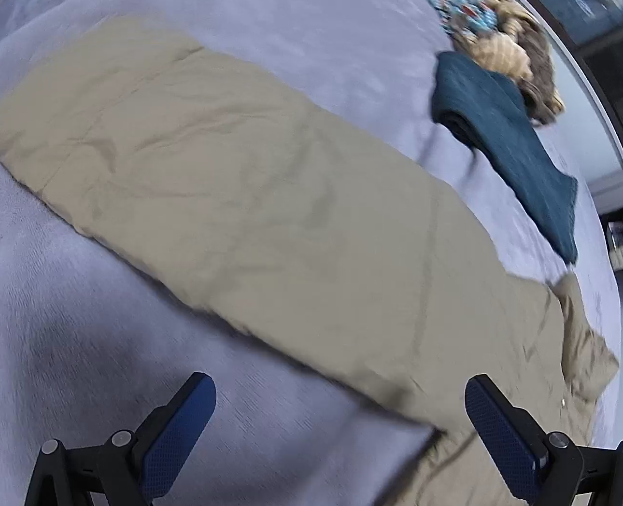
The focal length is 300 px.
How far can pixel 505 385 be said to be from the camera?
0.683 feet

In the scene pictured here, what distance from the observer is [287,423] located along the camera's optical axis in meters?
0.148

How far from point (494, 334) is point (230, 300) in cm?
21.6

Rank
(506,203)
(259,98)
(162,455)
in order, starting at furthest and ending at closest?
1. (506,203)
2. (259,98)
3. (162,455)

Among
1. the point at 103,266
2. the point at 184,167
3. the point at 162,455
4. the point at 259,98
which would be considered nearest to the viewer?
the point at 162,455

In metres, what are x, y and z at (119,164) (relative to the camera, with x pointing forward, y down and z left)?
(0.142, -0.054, 0.111)

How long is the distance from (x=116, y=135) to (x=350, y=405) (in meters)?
0.221

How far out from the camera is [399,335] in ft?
0.604

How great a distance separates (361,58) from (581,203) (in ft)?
2.296

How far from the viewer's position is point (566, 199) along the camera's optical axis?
0.403 meters

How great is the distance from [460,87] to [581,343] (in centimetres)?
38.3

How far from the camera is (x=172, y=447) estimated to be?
6.6 centimetres

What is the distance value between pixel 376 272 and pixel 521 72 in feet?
1.833

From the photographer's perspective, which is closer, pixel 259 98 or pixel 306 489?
pixel 306 489

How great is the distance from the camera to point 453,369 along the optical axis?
19.1 cm

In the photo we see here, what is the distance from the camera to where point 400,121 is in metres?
0.250

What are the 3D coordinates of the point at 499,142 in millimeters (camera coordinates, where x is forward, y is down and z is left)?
(334, -161, -251)

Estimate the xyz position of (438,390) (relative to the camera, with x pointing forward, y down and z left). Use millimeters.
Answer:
(181, 96, -89)

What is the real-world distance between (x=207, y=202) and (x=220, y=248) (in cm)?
2.8

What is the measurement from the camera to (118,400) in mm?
116

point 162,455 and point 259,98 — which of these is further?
point 259,98

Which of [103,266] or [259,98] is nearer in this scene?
[103,266]

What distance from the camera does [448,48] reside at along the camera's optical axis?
1.175 ft
